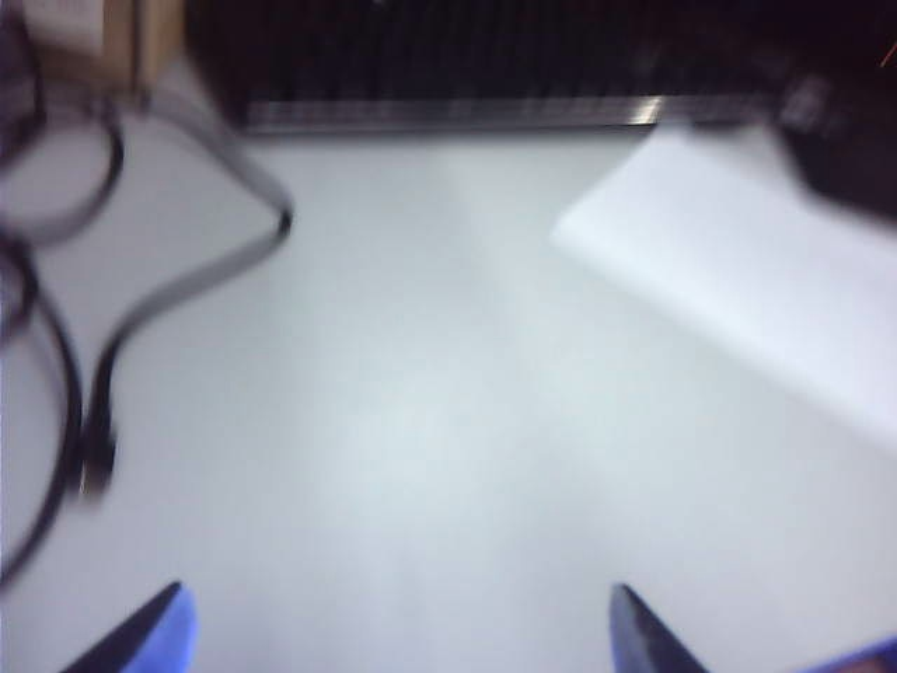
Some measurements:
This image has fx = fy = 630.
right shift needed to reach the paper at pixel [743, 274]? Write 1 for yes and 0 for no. 1
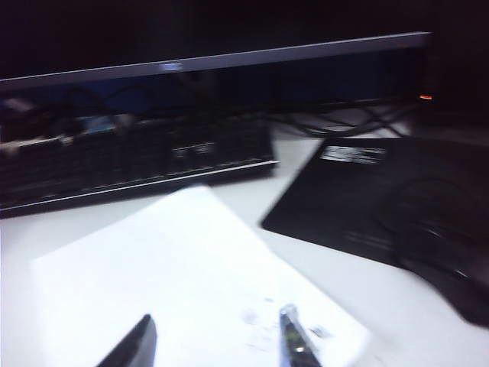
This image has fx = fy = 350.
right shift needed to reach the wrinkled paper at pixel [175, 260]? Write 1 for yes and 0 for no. 0
